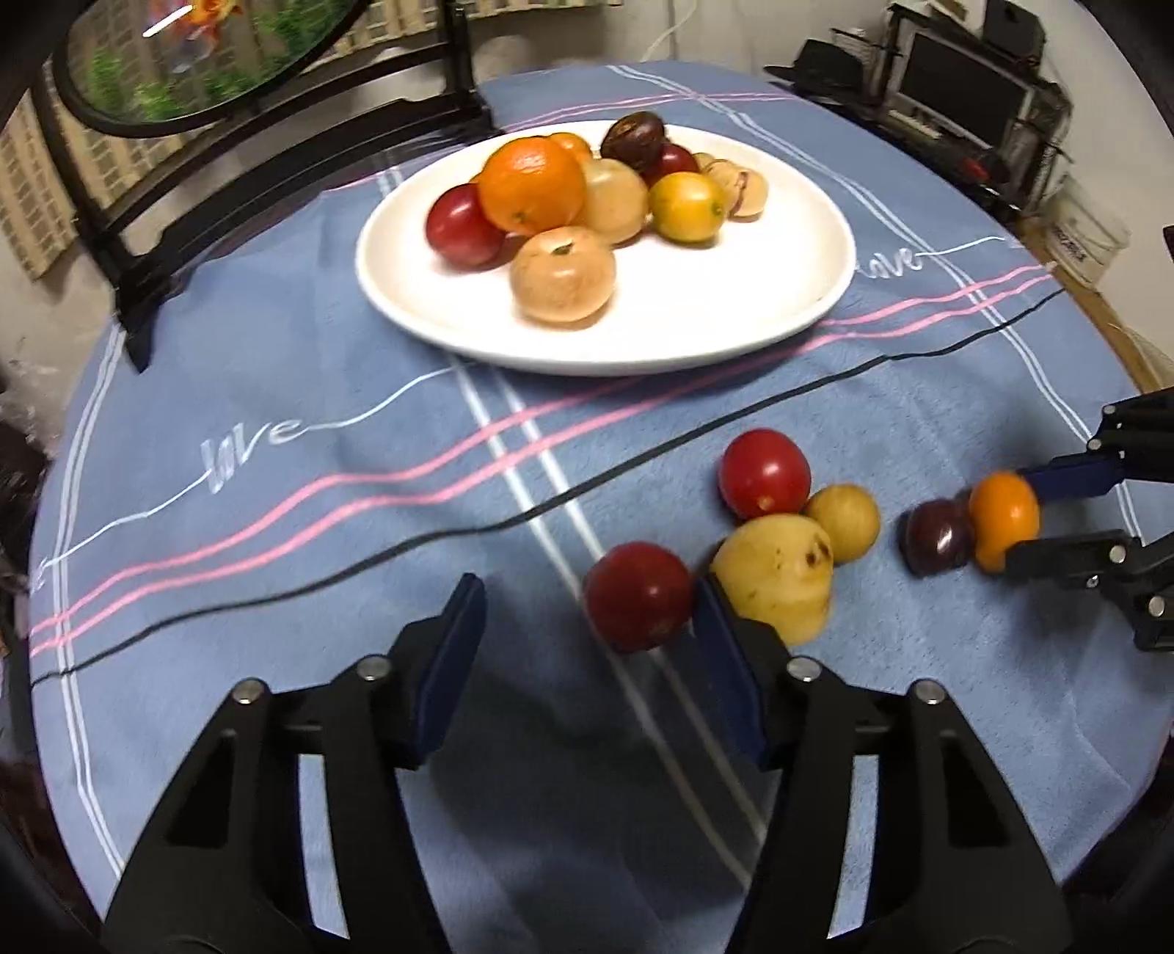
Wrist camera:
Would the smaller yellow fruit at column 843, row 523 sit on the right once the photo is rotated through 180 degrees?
no

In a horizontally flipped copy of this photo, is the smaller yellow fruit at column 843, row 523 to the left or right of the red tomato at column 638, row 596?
left

